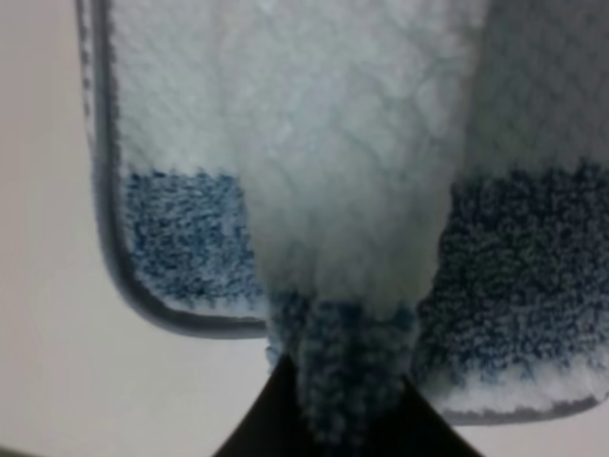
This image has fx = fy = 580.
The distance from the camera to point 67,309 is 23 centimeters.
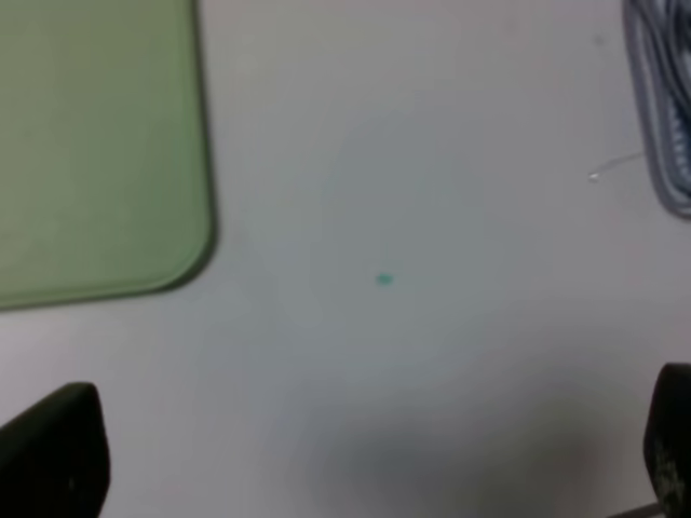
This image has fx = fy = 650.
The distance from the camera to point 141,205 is 35 centimeters.
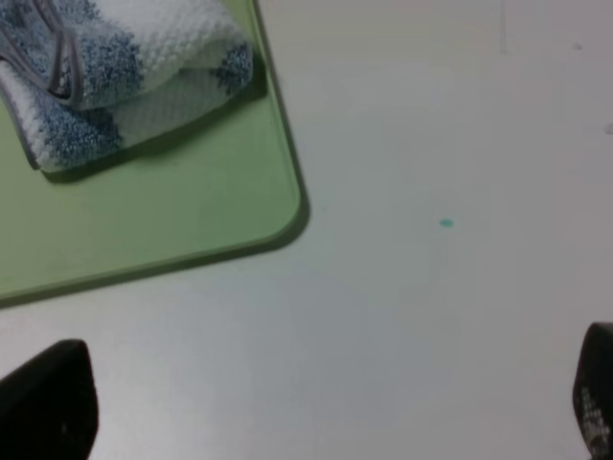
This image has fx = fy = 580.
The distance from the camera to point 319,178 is 43 centimeters.
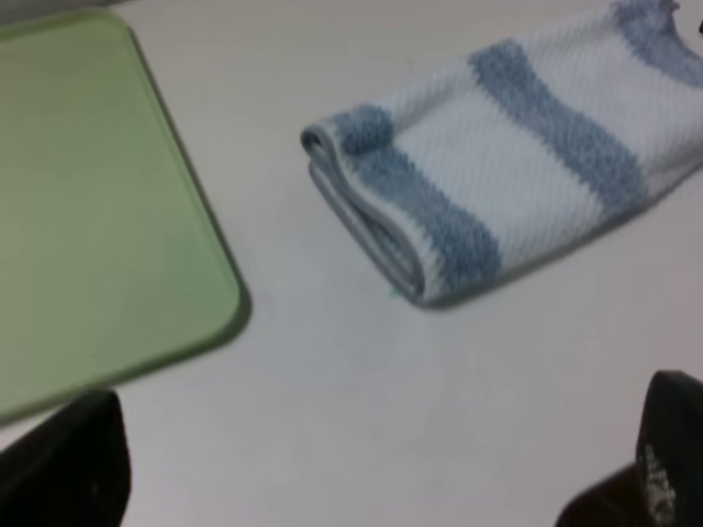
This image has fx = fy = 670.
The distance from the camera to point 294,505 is 37 centimeters.
